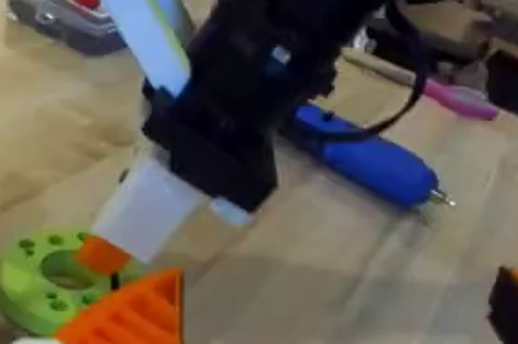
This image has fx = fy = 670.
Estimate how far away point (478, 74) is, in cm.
155.4
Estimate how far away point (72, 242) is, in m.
0.42
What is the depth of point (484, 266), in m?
0.55
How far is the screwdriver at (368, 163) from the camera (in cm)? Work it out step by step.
Real size ≈ 4.5 cm
Opposite edges: (357, 184), (382, 140)
Size in pixels = sqrt((382 - 357)^2 + (184 - 140)^2) = 51 px
Distance = focal length * real size / size in pixels = 670 * 4.5 / 51 = 59.1 cm
